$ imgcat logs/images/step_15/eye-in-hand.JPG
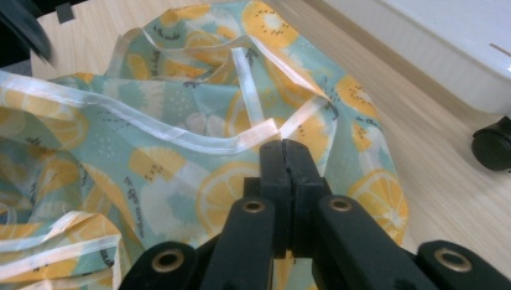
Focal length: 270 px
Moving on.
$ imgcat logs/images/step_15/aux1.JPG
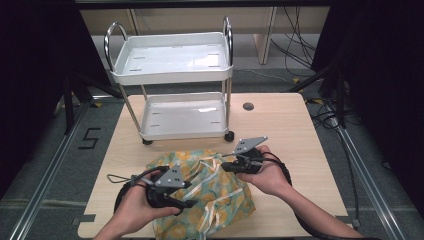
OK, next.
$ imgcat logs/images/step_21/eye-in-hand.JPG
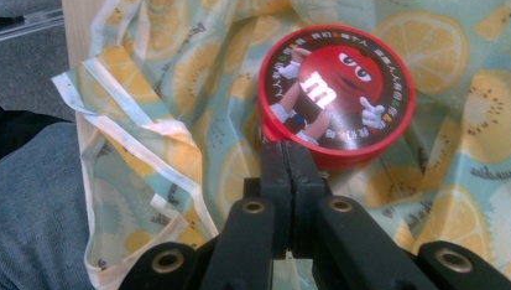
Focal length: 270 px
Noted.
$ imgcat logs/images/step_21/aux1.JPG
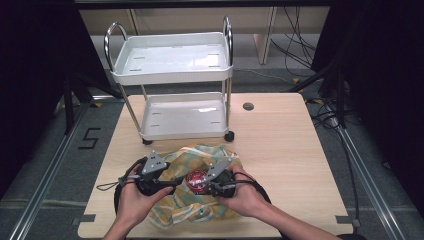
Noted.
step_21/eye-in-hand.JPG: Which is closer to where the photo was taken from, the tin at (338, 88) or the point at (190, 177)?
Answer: tin at (338, 88)
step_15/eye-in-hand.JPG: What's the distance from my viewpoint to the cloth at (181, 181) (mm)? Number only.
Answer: 115
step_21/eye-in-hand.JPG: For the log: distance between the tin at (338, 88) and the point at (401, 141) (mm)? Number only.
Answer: 85
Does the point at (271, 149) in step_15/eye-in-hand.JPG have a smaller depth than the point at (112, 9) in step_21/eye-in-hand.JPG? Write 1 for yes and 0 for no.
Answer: 1
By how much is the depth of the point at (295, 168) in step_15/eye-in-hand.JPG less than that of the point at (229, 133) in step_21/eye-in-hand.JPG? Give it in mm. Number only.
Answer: 40
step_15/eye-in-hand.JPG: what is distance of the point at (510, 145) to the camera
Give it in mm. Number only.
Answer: 183
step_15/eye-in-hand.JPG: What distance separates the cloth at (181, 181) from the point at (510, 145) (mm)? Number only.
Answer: 219
